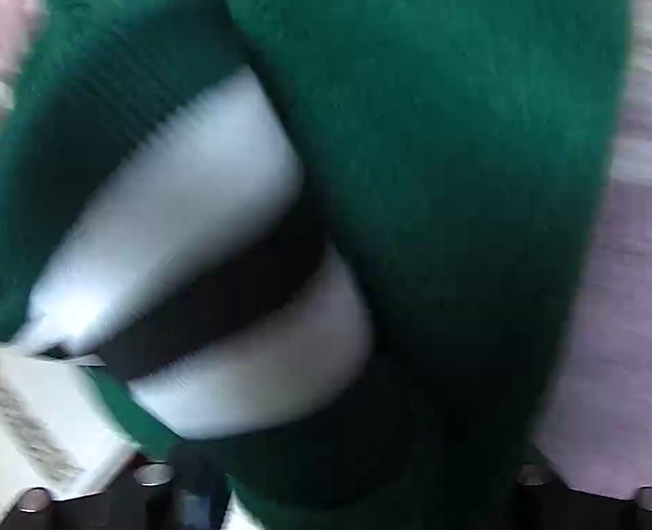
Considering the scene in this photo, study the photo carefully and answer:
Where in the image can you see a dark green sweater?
(415, 17)

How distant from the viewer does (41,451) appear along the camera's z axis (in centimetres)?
140.0

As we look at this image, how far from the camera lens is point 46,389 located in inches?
60.67

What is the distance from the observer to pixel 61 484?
1.353 m

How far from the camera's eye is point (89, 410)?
1.536 metres
